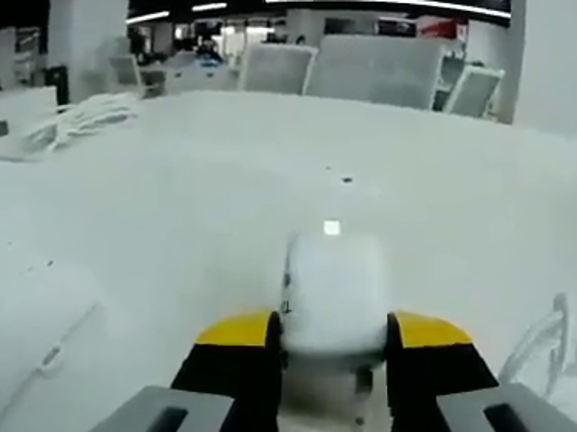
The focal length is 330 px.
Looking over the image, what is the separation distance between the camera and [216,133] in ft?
1.570

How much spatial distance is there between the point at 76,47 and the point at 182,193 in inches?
178.93

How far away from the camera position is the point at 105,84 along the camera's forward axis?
10.671 feet

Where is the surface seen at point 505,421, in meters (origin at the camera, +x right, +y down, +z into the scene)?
(0.042, 0.045, 0.047)

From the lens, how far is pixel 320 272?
12.4 cm

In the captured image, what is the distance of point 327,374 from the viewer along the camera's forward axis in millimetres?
108

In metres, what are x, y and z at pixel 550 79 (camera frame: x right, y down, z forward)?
(1.896, -0.957, 1.665)

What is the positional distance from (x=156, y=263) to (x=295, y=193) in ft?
0.454

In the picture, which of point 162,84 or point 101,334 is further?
point 162,84

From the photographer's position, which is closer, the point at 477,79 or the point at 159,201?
the point at 159,201

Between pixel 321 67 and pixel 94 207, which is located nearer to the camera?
pixel 94 207

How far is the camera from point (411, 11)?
3.613 m

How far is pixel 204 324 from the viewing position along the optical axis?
0.480ft

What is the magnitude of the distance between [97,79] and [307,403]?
471.9 centimetres

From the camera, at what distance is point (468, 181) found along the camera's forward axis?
320mm

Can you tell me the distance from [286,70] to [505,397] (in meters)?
1.838

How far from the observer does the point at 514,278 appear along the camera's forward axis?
0.546ft

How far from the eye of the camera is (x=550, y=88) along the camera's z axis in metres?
1.692

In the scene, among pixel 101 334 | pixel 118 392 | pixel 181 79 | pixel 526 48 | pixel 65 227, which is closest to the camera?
pixel 118 392

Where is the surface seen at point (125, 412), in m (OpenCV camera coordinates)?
(-0.038, 0.045, 0.057)

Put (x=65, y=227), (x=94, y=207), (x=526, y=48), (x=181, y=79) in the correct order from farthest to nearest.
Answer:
(x=181, y=79) → (x=526, y=48) → (x=94, y=207) → (x=65, y=227)

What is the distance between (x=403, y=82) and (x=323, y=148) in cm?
66.6

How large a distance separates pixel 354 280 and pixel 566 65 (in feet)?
8.795
